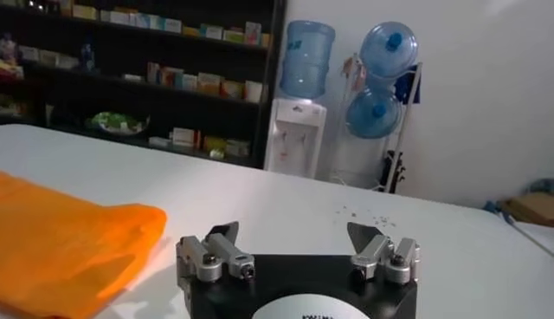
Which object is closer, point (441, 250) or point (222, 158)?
point (441, 250)

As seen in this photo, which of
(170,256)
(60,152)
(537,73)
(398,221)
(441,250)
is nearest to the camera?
(170,256)

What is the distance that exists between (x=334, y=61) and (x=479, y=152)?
1116mm

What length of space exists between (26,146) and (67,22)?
182.0cm

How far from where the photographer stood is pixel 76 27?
1916 mm

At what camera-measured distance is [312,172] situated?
5.345ft

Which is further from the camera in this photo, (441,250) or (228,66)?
(228,66)

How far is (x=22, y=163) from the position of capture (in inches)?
20.79

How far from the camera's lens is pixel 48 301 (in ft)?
0.838

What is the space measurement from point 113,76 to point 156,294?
6.351 feet

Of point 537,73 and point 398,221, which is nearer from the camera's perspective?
point 398,221

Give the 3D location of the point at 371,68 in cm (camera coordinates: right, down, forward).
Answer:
(46.8, -47.8, 146.0)

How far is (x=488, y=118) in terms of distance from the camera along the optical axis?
1.790 m

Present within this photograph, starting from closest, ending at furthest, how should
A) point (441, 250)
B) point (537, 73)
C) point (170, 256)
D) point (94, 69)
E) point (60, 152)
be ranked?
point (170, 256) < point (441, 250) < point (60, 152) < point (537, 73) < point (94, 69)

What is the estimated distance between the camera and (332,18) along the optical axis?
173.2cm

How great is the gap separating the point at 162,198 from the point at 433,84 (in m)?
1.810

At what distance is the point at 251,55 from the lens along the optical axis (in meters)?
1.825

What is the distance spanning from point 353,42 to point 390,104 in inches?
21.63

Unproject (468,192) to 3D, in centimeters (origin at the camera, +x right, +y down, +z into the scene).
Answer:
(127.7, 19.8, 192.9)

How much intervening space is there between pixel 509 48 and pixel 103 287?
220.4 cm

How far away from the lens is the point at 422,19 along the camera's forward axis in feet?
5.496

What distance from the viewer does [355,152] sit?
1.927m

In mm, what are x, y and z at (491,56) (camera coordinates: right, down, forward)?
(1255, -629, 1690)
